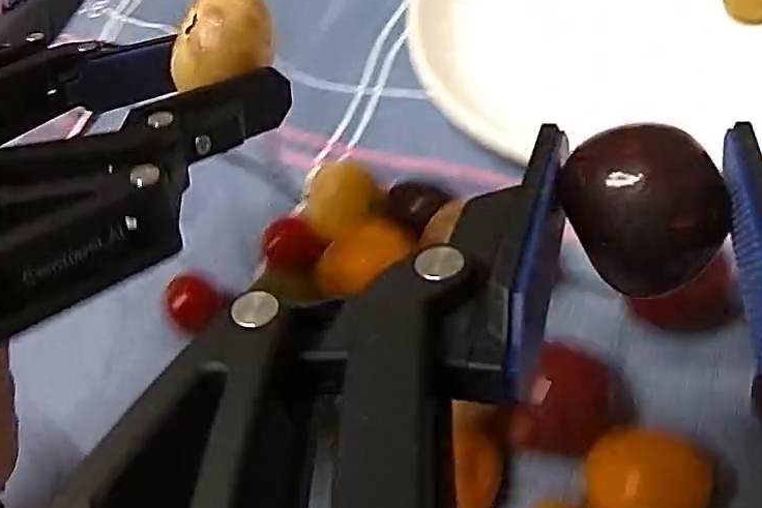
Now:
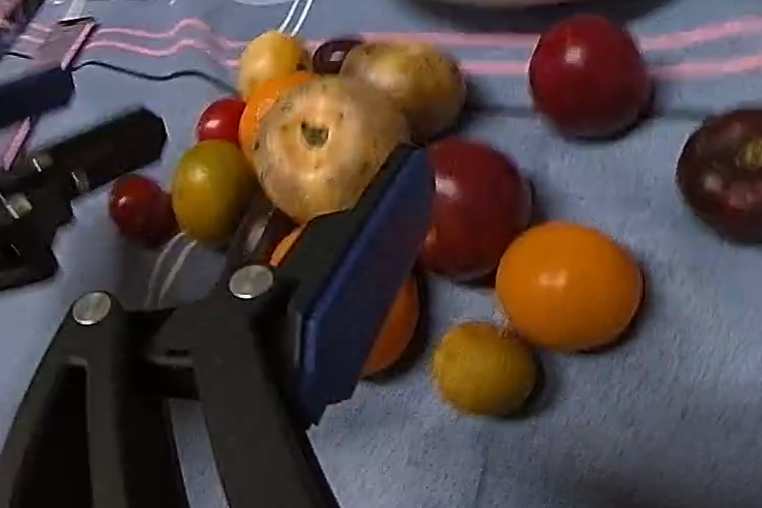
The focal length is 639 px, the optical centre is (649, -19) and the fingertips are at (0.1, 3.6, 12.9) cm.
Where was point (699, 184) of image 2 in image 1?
out of view
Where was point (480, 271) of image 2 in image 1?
[564, 455]
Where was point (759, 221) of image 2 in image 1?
out of view
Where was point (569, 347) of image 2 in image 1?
out of view
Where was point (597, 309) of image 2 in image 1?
out of view
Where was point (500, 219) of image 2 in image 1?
[588, 420]
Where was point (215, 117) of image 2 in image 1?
[280, 236]
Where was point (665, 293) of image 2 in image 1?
[727, 488]
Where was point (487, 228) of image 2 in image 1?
[576, 427]
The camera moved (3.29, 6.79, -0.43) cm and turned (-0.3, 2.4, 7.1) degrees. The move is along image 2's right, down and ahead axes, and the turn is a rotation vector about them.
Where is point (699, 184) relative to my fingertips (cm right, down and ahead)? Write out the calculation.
Match in image 1: out of view, so can't triangulate
Depth ≈ 16.4 cm
Right of the camera ≈ 1.3 cm
Down from the camera ≈ 5.4 cm
From the fingertips = (right, down, depth) - fingertips = (1.3, 5.4, 16.4) - (0.1, 3.6, 12.9) = (1.2, 1.8, 3.5) cm
Would closing now pinch that exact spot? no
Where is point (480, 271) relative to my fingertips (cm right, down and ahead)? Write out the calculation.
Match in image 1: (564, 455)
Lens distortion: too large to triangulate
Depth ≈ 16.0 cm
Right of the camera ≈ -4.7 cm
Down from the camera ≈ 8.1 cm
From the fingertips = (right, down, depth) - fingertips = (-4.7, 8.1, 16.0) - (0.1, 3.6, 12.9) = (-4.8, 4.5, 3.1) cm
Would closing now pinch that exact spot? no
